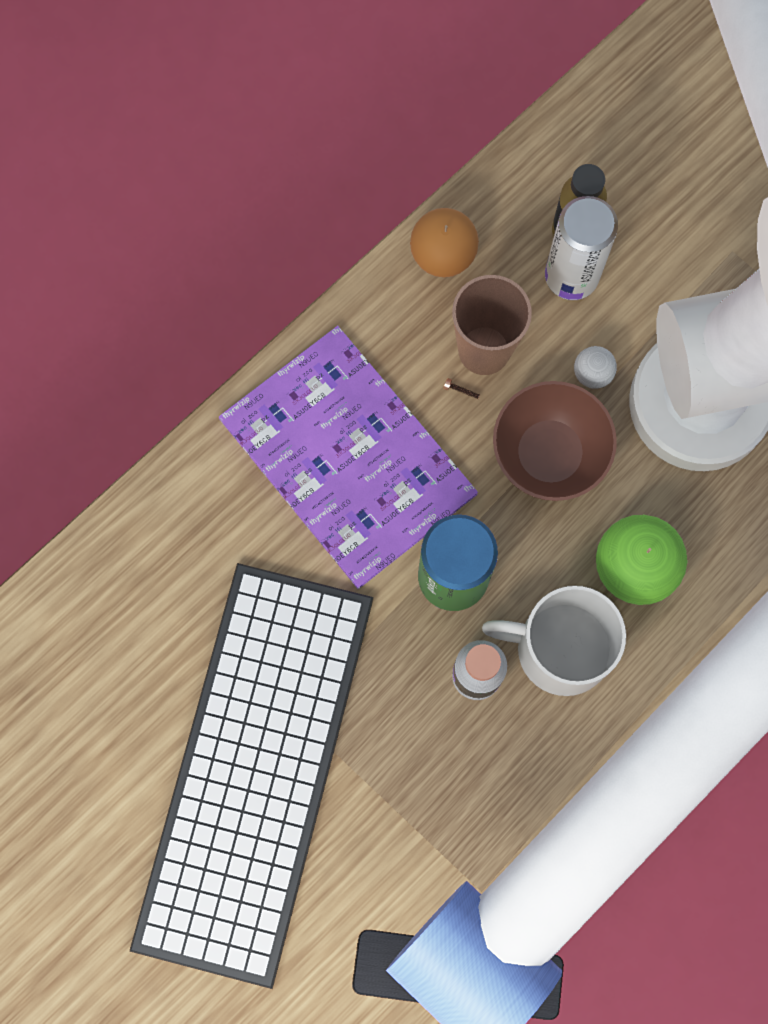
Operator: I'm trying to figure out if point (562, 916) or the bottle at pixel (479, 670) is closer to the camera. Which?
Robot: Point (562, 916), it seems.
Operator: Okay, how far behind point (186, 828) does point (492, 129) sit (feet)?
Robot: 3.5ft behind.
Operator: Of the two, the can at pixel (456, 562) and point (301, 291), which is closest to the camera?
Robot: Going with the can at pixel (456, 562).
